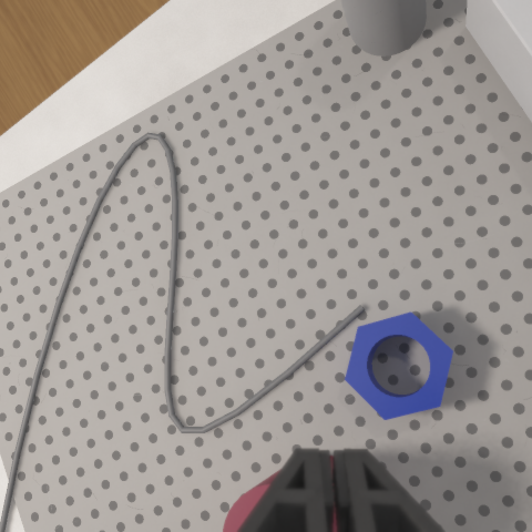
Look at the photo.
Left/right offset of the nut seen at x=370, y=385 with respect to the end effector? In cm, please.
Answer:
right 3
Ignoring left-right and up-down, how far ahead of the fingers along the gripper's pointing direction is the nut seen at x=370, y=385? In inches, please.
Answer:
5
